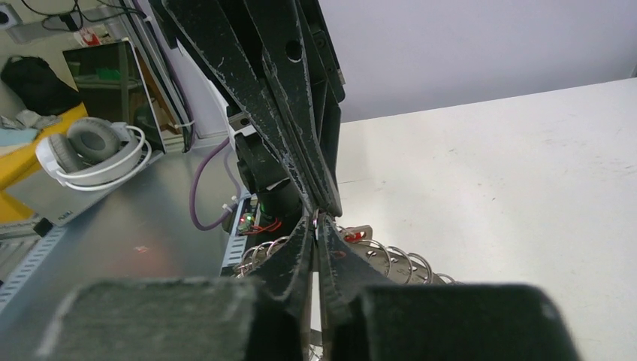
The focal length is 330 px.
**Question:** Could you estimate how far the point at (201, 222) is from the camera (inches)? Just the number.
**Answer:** 21.5

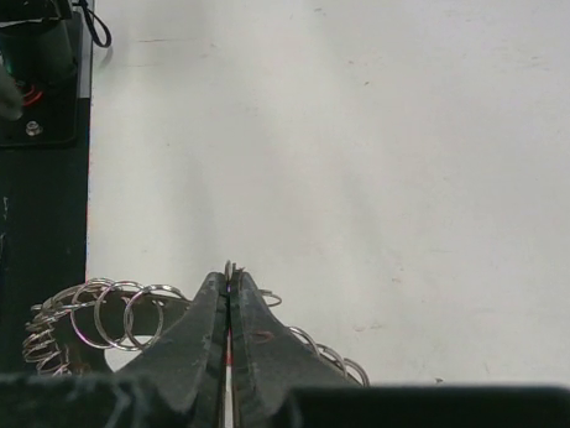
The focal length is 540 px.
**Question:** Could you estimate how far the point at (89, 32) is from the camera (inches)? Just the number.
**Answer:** 21.2

